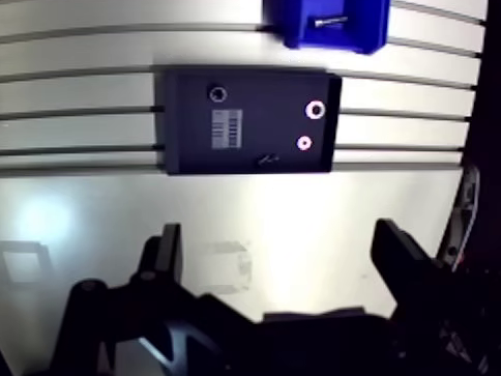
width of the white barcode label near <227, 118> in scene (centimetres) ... 4
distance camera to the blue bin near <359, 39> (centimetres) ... 42
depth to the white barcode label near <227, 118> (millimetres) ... 480
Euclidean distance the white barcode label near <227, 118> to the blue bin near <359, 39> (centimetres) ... 19
